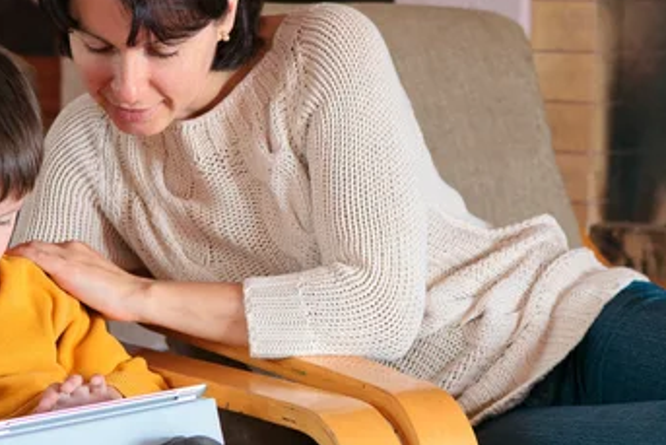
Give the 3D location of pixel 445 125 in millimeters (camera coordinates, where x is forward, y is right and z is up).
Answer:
(2262, 153, 132)

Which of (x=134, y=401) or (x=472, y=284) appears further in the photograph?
(x=472, y=284)

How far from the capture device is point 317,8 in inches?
73.0

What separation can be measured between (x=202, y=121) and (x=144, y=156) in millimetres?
90

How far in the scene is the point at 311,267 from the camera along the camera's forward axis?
5.98 feet

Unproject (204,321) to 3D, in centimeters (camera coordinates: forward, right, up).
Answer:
(174, -13, -10)

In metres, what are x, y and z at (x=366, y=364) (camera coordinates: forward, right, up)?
(1.69, 0.03, -0.14)

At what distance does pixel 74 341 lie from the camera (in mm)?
1644

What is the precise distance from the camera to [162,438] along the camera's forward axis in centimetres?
145

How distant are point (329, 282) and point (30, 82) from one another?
14.4 inches

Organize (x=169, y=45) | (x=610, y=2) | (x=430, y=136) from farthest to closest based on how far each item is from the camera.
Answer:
(x=610, y=2)
(x=430, y=136)
(x=169, y=45)

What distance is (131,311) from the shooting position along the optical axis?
1712 mm

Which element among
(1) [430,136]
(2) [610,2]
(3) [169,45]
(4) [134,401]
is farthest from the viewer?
(2) [610,2]

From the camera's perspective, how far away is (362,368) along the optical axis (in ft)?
5.48

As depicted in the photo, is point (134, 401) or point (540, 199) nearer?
point (134, 401)

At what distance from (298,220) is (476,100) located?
1.87 ft

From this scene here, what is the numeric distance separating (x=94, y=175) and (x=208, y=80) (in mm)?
175

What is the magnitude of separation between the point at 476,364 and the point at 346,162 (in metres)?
0.29

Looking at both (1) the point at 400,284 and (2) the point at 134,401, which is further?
(1) the point at 400,284

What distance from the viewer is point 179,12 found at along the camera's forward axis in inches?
65.1

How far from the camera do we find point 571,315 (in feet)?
6.17

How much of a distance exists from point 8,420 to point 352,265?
0.50 metres

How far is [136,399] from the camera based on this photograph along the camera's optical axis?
1425 mm
